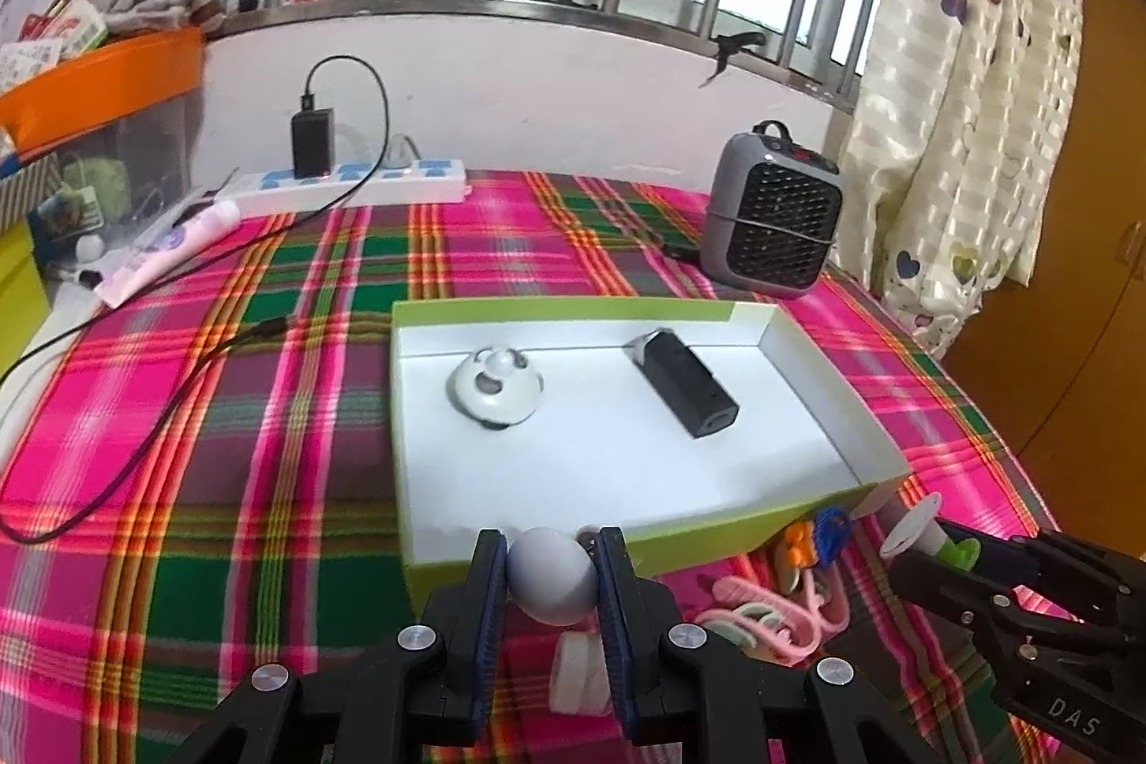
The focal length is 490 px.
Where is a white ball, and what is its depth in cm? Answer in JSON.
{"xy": [550, 575], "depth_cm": 10.4}
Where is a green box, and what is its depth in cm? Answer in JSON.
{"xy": [603, 451], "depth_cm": 22.6}
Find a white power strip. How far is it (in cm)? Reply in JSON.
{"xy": [261, 194], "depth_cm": 36.3}
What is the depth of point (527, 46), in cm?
46.0
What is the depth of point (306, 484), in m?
0.189
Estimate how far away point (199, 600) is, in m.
0.142
